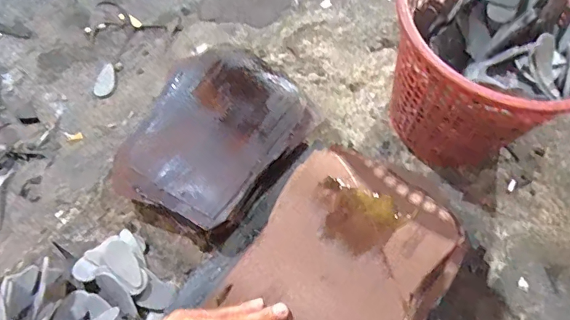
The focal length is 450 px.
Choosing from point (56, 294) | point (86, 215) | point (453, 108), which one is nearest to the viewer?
point (453, 108)

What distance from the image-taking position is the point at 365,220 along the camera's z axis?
48.0 centimetres

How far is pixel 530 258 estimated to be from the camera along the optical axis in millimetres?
612

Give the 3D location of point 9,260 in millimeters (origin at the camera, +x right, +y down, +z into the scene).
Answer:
(-368, 134, 600)

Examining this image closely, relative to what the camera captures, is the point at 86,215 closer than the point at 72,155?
Yes

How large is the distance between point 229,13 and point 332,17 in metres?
0.191

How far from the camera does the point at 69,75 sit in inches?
31.22

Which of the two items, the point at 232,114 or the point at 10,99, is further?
the point at 10,99

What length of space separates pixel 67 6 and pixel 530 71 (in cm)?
80.6

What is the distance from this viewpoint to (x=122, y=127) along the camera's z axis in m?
0.706

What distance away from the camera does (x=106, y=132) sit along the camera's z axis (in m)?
0.709

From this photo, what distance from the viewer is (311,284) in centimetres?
44.3

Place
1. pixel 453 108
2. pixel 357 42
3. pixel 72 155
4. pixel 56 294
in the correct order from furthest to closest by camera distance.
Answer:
pixel 357 42, pixel 72 155, pixel 56 294, pixel 453 108

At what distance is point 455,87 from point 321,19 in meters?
0.361

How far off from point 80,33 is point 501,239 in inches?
31.20

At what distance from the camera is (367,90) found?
29.05 inches

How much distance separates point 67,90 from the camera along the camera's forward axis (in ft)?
2.564

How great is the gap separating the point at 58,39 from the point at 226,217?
512 mm

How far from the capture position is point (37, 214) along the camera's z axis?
63.7 cm

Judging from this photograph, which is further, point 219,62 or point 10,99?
point 10,99

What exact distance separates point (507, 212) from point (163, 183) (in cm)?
48.5

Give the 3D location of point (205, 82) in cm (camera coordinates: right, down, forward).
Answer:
(-11.7, -11.4, 65.8)

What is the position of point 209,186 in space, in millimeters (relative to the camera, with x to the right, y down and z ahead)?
(-102, 36, 610)
